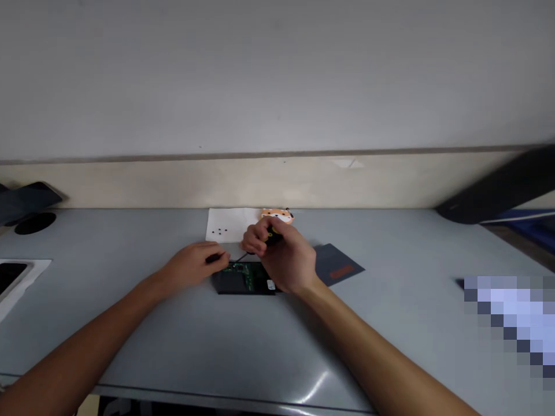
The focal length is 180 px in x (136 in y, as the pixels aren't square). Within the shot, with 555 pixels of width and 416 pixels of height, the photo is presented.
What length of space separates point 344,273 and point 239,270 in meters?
0.167

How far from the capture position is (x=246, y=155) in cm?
34.2

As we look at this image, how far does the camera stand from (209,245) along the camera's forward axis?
0.300m

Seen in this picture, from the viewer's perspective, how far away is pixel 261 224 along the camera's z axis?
0.244 m

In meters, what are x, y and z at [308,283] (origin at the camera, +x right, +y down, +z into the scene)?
(0.030, 0.112, 0.233)

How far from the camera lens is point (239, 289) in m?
0.299

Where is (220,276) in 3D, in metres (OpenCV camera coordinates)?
(-0.092, 0.151, 0.293)

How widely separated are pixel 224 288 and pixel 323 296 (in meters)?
0.145

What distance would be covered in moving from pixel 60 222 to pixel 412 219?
852mm

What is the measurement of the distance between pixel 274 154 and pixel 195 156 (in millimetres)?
149

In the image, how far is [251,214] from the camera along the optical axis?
443 mm

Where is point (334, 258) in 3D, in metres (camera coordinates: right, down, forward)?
(0.089, 0.115, 0.374)

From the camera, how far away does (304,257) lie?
0.225 metres

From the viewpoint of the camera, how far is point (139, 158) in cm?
27.5

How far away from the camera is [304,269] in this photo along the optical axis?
0.228 metres

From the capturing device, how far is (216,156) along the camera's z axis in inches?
12.84
